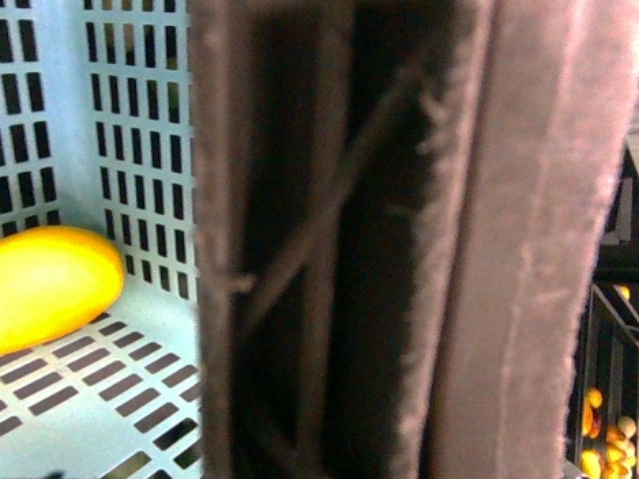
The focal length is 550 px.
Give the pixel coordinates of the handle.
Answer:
(406, 242)

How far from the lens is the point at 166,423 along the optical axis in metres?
0.24

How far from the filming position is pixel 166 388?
0.26m

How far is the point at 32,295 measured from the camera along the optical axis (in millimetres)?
268

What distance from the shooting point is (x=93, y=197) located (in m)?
0.32

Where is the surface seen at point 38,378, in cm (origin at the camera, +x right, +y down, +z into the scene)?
(-14.0, 7.0, 26.2)

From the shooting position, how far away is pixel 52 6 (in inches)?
11.10

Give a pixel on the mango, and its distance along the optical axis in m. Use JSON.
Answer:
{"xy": [3, 290], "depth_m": 0.262}

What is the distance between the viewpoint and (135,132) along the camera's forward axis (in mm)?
293

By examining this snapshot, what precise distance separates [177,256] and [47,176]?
0.09m

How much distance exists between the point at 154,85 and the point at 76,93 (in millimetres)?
58

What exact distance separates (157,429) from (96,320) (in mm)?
101

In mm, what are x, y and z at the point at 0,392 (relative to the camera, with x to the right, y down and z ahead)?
(-153, 74, 252)

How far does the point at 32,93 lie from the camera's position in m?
0.29

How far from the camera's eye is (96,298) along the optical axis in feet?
0.96

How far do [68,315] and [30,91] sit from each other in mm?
123
